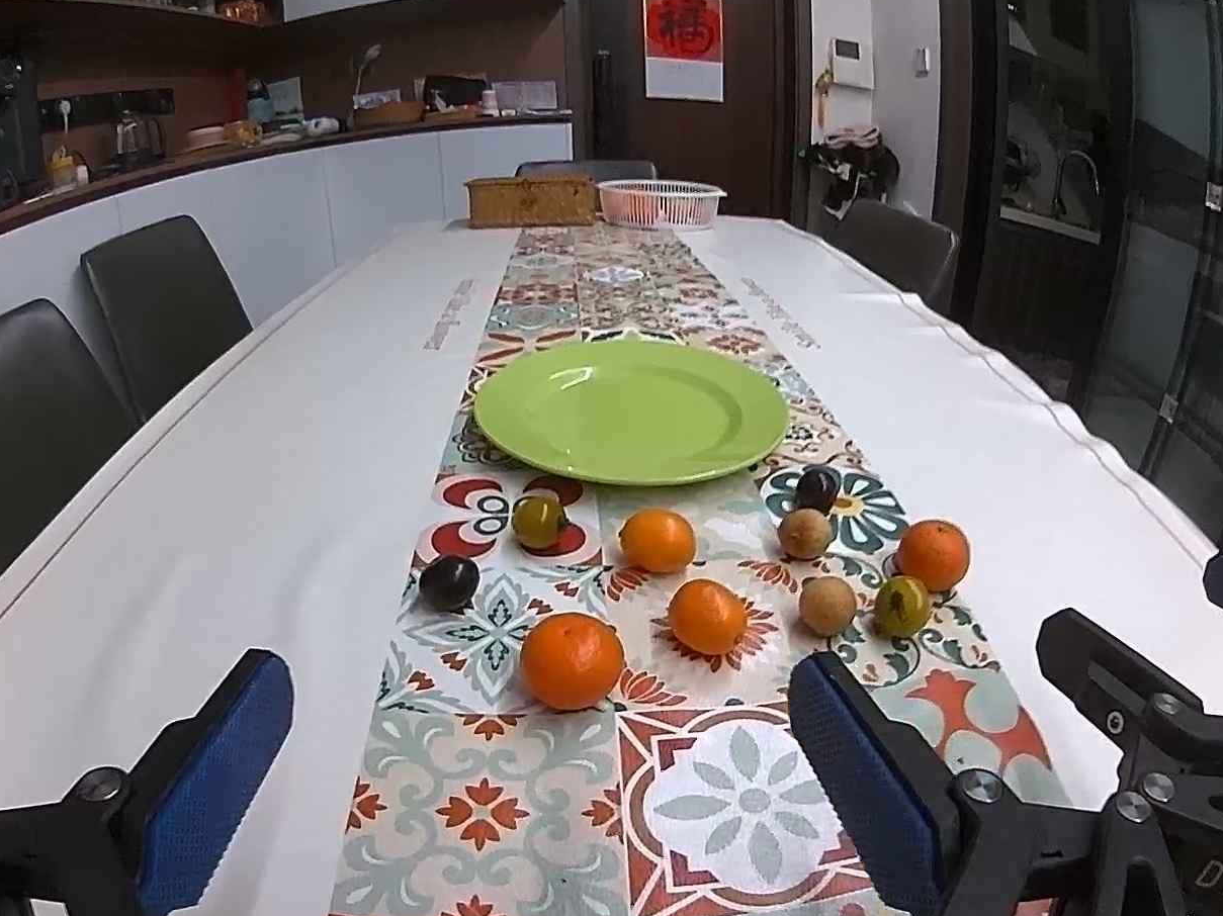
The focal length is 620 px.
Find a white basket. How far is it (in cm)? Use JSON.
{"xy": [628, 201], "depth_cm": 115.1}
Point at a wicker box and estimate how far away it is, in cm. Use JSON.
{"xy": [499, 201], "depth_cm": 117.6}
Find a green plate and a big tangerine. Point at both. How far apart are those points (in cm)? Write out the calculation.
Green plate: at (634, 411), depth: about 45.3 cm
Big tangerine: at (573, 658), depth: about 22.8 cm
Offset across the image: about 13.1 cm
Depth offset = 45.3 - 22.8 = 22.5 cm
Total distance = sqrt(offset across the image^2 + depth offset^2) = sqrt(13.1^2 + 22.5^2) = 26.0 cm
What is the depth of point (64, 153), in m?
1.10
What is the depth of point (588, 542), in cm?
33.5
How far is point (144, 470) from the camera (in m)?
0.43
